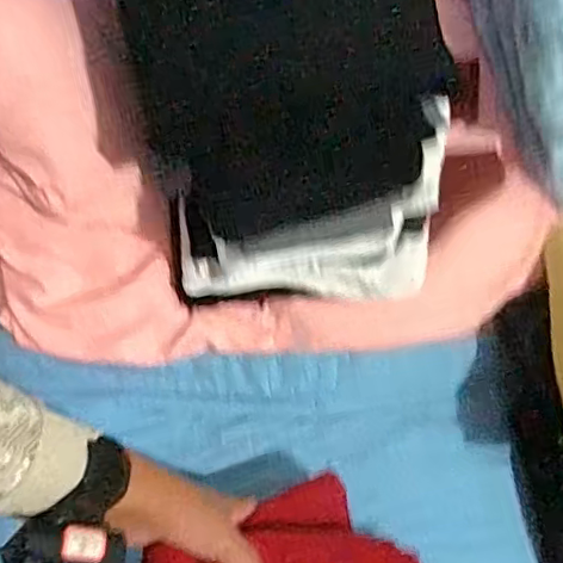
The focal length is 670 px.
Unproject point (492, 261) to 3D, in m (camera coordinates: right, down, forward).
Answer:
(0.202, -0.017, 0.642)

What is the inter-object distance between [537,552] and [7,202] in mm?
615

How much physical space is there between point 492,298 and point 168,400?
33.6 centimetres

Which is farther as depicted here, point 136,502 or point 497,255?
point 497,255

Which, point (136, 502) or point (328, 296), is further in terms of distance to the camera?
point (328, 296)

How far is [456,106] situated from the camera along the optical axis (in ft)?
2.274

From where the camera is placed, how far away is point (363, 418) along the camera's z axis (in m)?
0.669

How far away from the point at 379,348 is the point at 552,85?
0.940 ft

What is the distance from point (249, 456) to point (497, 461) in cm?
24.7

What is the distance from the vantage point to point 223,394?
0.679 meters

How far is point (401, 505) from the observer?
2.094ft

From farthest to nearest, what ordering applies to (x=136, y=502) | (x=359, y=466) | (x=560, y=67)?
(x=359, y=466), (x=560, y=67), (x=136, y=502)

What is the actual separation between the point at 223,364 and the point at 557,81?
403 millimetres

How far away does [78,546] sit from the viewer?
0.408m

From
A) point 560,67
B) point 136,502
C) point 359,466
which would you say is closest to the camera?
point 136,502

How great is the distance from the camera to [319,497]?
0.543 m

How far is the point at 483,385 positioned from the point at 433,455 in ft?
0.286

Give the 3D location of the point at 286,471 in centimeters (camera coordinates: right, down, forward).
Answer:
(0.6, 19.0, 65.3)

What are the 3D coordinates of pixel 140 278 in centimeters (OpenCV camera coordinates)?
(-14.3, 0.0, 69.7)

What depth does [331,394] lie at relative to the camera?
67.5cm

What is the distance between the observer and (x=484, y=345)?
67.6 centimetres

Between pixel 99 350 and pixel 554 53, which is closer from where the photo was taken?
pixel 554 53

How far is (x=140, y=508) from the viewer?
0.457 metres
